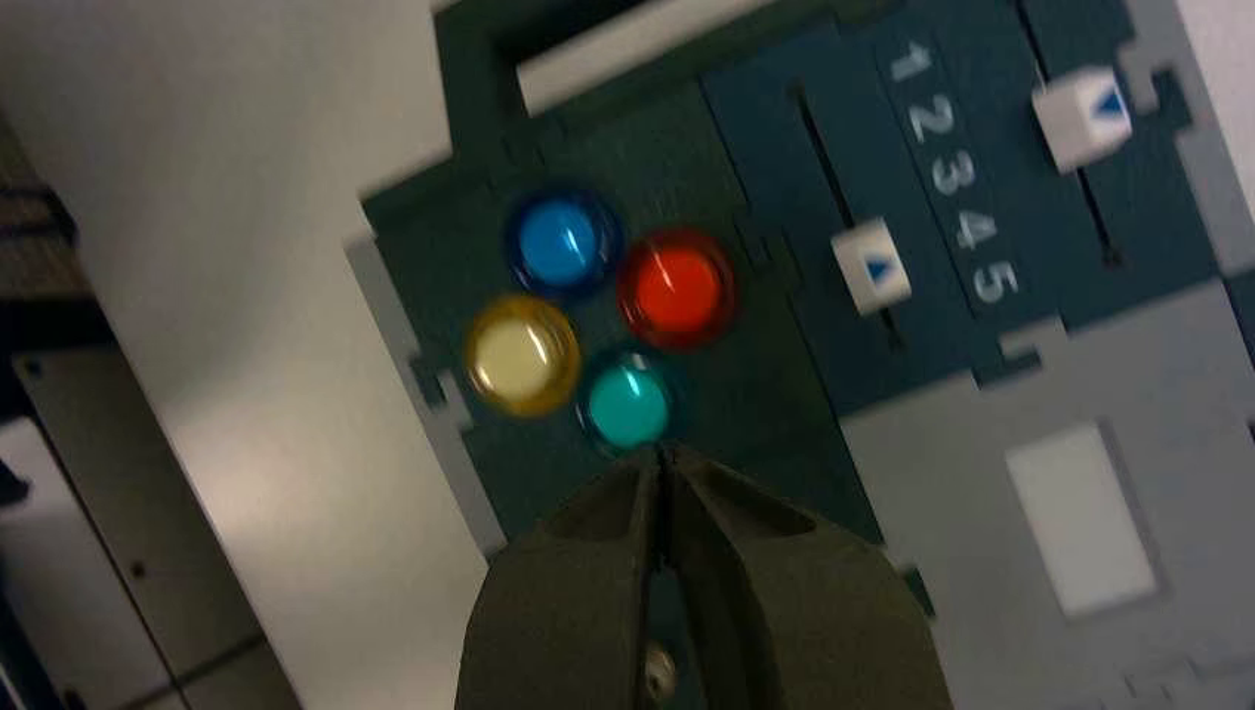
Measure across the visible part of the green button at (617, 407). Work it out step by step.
Physical span: about 2.1 cm
Opposite edges: (588, 407), (668, 407)
Apparent span = 668 - 588 = 80 px
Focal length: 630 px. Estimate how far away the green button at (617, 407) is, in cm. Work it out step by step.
Depth = focal length * physical span / apparent span = 630 * 2.1 / 80 = 16.5 cm
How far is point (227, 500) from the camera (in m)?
0.29
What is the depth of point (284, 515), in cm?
29.1
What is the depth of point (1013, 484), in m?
0.17
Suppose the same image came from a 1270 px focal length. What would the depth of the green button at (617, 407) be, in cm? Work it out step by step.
Depth = focal length * physical span / apparent span = 1270 * 2.1 / 80 = 33.3 cm
